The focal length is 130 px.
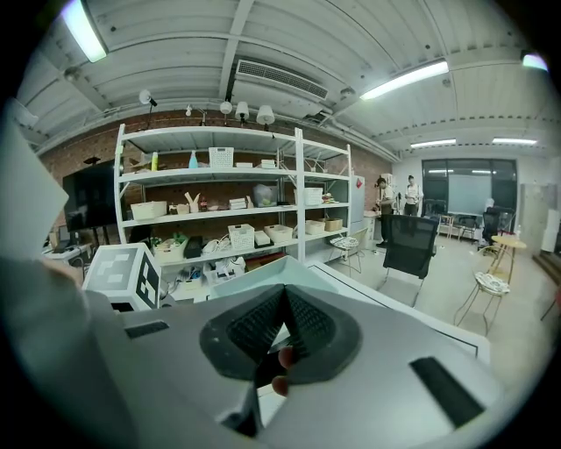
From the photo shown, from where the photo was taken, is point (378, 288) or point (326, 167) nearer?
point (378, 288)

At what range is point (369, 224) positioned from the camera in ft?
8.739

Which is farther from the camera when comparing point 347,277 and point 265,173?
point 265,173

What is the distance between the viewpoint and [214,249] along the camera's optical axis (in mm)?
1322

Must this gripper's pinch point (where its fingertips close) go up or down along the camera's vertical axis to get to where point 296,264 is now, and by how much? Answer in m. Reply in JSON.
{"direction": "down", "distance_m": 0.049}

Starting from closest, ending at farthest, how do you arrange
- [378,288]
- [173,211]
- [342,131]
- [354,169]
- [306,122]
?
[173,211]
[378,288]
[306,122]
[342,131]
[354,169]

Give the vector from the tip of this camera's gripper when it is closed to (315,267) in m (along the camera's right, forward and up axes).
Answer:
(0.162, 0.527, -0.181)

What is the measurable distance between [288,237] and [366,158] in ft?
11.130

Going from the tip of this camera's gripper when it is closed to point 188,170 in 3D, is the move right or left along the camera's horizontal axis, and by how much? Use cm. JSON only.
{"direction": "left", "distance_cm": 88.4}

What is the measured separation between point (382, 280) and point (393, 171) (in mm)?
4503

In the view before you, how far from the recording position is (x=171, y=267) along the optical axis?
1.516 m

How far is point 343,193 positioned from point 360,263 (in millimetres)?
1287

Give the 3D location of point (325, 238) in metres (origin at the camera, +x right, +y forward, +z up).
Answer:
(0.867, 2.684, -0.371)

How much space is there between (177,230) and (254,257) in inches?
46.79

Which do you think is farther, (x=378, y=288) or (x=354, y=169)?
(x=354, y=169)

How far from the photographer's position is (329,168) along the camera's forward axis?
261.9 centimetres

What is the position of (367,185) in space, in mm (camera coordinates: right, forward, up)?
(2357, 3314, 1011)

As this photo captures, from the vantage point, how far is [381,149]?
117.18 inches

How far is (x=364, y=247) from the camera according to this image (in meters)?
2.698

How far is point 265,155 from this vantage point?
197.4 centimetres

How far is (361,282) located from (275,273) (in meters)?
1.851

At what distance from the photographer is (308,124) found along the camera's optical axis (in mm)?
2110

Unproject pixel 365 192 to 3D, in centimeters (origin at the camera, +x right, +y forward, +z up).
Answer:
(227.3, 330.2, 80.0)

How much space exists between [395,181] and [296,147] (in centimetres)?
463.9

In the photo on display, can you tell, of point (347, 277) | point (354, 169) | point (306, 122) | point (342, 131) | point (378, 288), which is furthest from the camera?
point (354, 169)

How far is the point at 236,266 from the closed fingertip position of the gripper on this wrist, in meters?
1.326

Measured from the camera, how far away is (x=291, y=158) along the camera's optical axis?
2180 millimetres
